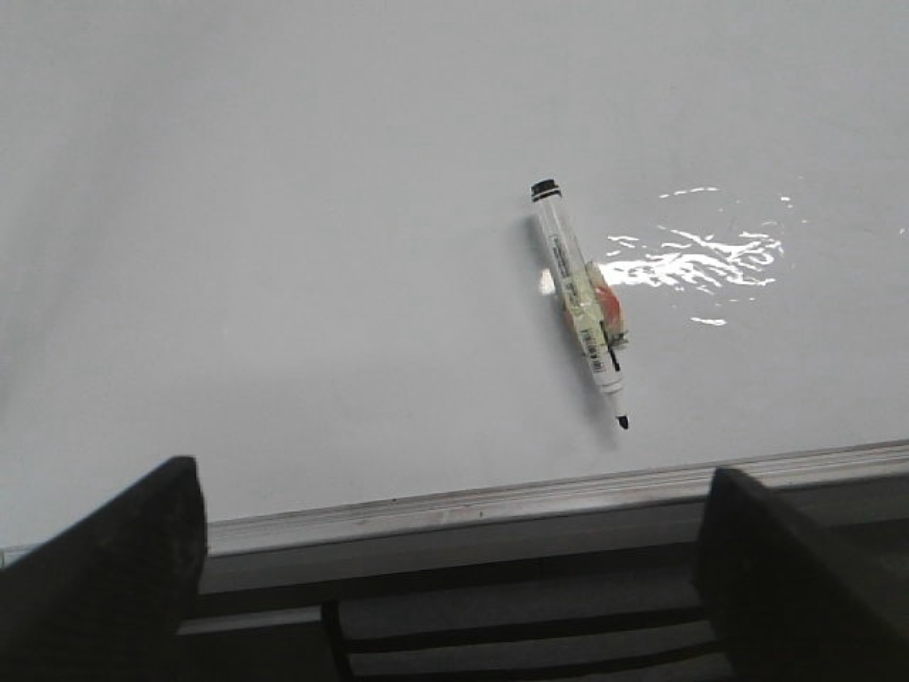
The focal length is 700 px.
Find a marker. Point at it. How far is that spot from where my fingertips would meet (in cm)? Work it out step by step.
Where the fingertips would meet: at (452, 511), depth ≈ 11.6 cm
Marker: at (591, 304), depth ≈ 36.2 cm
Ahead = object depth − fingertip depth = 36.2 − 11.6 = 24.6 cm
Right of the fingertips ≈ 7.1 cm
Down from the fingertips ≈ -3.7 cm
Distance = √(ahead² + right² + down²) = √(24.6² + 7.1² + (-3.7)²) = 25.9 cm
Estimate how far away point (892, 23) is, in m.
0.378
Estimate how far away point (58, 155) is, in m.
0.413
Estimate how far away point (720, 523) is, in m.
0.099
